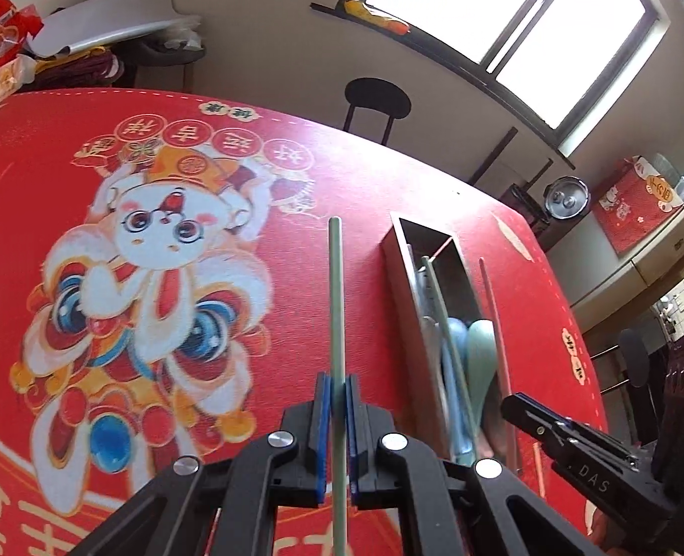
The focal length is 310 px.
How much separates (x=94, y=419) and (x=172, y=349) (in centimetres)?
8.1

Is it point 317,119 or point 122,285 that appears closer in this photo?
point 122,285

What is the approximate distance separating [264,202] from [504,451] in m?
0.35

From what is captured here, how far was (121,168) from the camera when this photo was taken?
0.27 metres

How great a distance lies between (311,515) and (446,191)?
0.55 metres

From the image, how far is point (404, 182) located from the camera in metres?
0.49

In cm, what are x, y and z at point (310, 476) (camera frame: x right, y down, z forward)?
(-0.8, 5.0, 6.6)

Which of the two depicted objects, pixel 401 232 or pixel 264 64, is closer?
pixel 401 232

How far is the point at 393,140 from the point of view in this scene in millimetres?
1273

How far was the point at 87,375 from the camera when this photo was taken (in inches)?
5.93

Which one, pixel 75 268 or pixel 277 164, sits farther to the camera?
pixel 277 164

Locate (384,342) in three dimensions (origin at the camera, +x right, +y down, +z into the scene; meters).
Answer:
(0.039, 0.059, 0.276)

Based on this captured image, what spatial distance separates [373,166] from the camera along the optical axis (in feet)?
1.57

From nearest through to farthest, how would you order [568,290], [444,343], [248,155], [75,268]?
1. [75,268]
2. [444,343]
3. [248,155]
4. [568,290]

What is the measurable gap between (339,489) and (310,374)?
127 mm

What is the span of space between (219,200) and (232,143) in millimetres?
123

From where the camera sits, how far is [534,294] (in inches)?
18.87

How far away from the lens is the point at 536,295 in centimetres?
47.8

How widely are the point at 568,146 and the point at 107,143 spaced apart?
200.9cm

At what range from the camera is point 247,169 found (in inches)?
13.58

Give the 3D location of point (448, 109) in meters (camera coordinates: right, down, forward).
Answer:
(0.465, -0.745, 1.146)

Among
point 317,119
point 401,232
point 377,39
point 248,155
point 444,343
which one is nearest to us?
point 444,343

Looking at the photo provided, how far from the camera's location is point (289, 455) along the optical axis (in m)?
0.07
